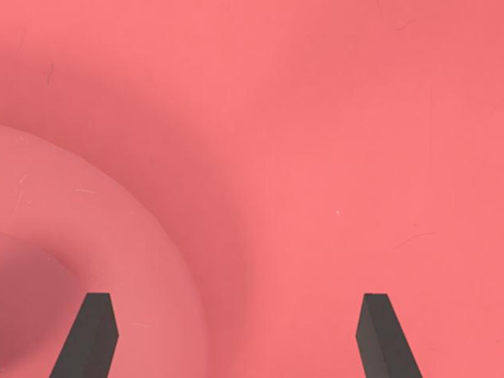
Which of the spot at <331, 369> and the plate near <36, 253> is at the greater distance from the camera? The spot at <331, 369>
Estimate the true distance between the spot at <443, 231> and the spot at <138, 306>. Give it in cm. 15.3 cm
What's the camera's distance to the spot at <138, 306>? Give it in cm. 19.5 cm
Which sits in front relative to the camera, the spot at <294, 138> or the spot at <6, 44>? The spot at <6, 44>
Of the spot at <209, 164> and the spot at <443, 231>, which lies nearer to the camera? The spot at <209, 164>
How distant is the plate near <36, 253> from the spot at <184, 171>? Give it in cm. 7.0 cm
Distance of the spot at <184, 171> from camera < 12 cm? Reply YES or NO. NO
